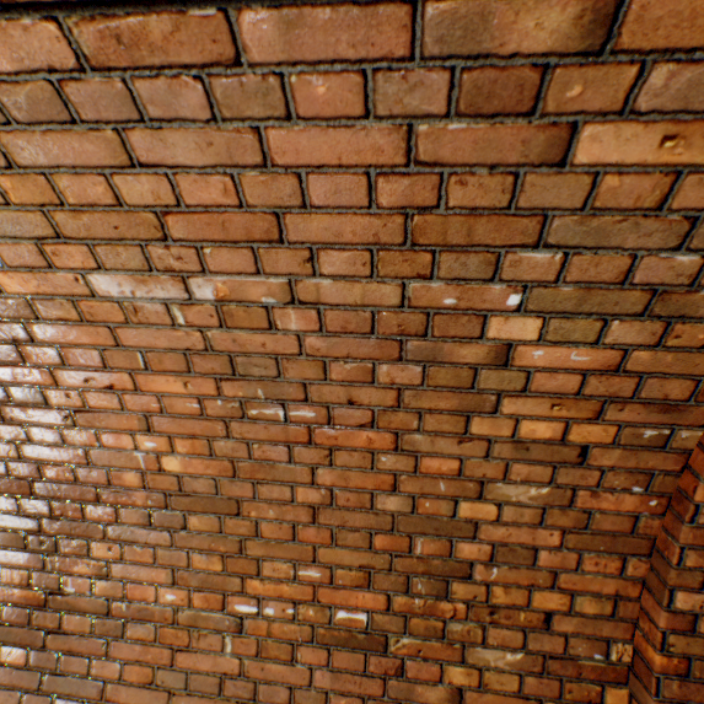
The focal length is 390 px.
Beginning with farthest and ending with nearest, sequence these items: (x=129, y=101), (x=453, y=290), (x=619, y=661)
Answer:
(x=619, y=661), (x=453, y=290), (x=129, y=101)

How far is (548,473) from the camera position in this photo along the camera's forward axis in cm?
133

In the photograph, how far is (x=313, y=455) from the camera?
145 cm

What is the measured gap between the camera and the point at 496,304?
41.5 inches

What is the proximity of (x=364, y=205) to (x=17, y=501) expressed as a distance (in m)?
1.98

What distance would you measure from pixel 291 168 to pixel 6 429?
5.35ft

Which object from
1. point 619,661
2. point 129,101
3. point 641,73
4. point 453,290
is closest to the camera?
point 641,73

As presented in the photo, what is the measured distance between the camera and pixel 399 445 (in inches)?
54.1

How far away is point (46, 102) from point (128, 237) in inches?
12.3

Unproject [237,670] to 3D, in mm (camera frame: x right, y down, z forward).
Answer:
(-495, 1385, 1665)

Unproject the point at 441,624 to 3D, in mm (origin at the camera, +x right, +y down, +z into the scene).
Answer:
(367, 1112, 1548)

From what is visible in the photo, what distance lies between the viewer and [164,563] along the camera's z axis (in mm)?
1695

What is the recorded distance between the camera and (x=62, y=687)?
176 centimetres

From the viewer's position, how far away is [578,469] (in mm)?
1310

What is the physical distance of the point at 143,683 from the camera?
1.72 metres

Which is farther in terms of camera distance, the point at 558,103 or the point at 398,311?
the point at 398,311

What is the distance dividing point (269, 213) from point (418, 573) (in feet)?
4.67

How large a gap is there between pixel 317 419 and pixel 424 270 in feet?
2.14

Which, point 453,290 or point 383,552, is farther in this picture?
point 383,552

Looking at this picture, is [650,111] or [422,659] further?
[422,659]

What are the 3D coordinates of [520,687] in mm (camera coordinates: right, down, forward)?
(677, 1349, 1509)

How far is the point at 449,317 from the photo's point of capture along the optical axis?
1.10 metres

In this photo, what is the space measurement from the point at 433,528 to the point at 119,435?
4.17 ft
